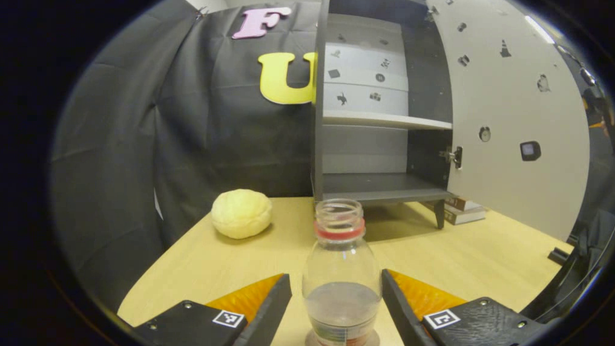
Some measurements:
* **measured depth of the cabinet seen at (381, 92):** 63.2 cm.
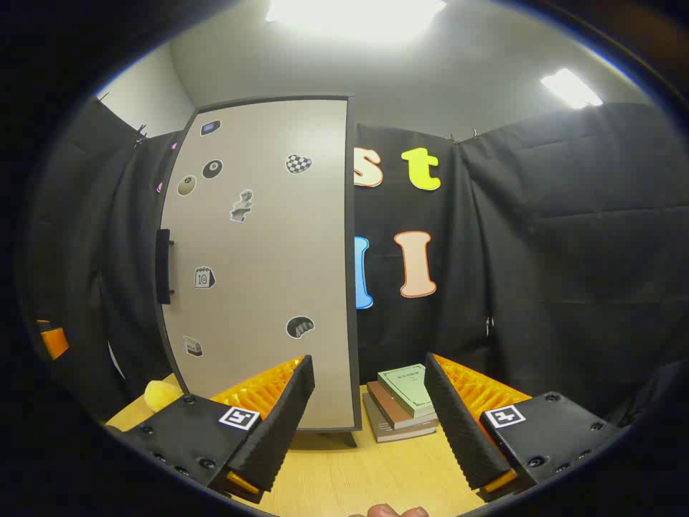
* **measured depth of the cabinet door seen at (259, 266):** 36.6 cm.
